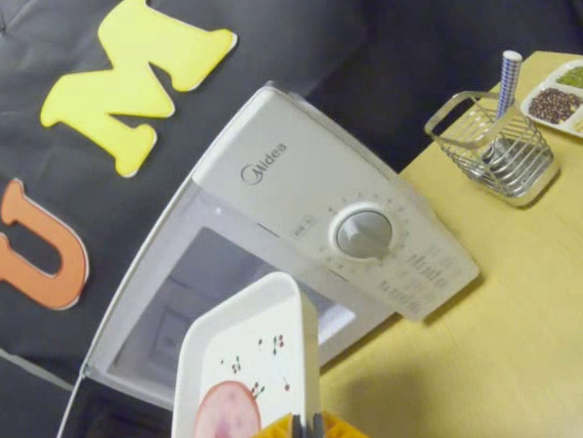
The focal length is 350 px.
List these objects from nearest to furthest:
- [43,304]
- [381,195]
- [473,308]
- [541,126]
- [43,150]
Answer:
1. [381,195]
2. [473,308]
3. [541,126]
4. [43,150]
5. [43,304]

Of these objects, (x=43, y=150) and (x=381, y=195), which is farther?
(x=43, y=150)

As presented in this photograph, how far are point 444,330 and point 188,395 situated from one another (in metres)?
0.223

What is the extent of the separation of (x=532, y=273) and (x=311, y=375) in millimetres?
208

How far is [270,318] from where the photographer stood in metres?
0.216

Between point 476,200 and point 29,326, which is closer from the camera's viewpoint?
point 476,200

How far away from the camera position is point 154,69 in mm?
543

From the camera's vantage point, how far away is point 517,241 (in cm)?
25.9

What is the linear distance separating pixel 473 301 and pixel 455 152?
18.1 cm

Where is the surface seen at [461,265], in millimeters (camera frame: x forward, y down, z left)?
(251, 37, -138)

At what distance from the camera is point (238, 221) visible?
0.252 m

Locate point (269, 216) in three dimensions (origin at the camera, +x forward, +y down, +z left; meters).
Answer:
(0.222, -0.002, 0.014)

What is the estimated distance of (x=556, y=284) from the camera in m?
0.200

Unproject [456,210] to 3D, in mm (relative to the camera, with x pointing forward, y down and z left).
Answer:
(354, -18, -183)

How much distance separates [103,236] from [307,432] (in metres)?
0.672

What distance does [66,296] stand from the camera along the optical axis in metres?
0.689

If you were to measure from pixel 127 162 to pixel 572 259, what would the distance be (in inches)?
27.10

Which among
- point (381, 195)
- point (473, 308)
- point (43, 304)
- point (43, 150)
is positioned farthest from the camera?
point (43, 304)

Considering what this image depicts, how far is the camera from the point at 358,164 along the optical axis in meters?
0.208

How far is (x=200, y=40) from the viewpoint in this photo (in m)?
0.524

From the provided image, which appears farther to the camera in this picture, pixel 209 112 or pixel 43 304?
pixel 43 304

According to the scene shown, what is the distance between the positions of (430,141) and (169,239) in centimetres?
53.0

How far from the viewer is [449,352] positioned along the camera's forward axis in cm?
24.2
